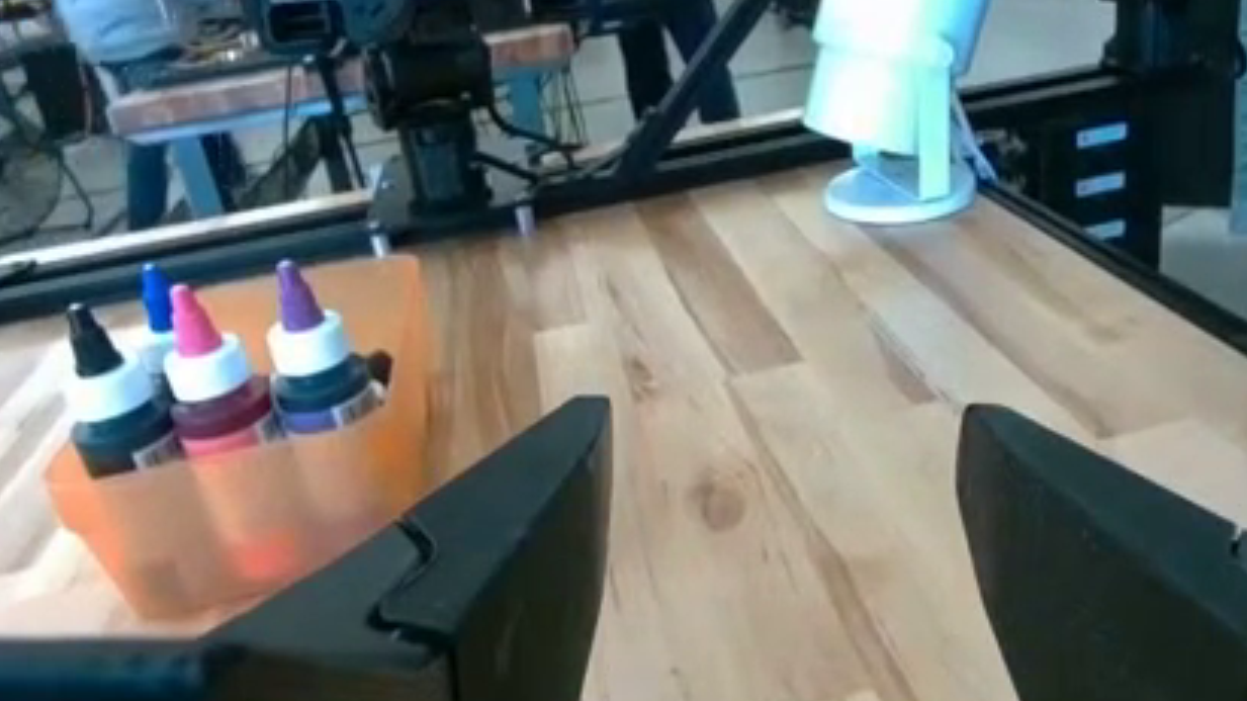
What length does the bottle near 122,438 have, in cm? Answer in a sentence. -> It measures roughly 6 cm.
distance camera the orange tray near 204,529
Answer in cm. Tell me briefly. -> 36 cm.
